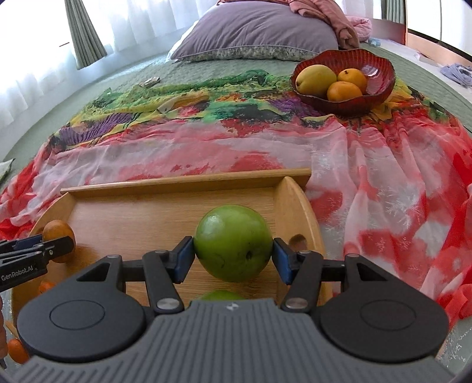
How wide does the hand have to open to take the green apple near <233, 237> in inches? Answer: 1.8 inches
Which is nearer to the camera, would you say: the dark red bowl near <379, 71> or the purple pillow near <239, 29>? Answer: the dark red bowl
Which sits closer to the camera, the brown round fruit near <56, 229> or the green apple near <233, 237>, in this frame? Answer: the green apple
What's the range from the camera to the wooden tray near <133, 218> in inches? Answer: 9.5 inches
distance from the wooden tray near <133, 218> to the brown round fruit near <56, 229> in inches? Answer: 3.9 inches
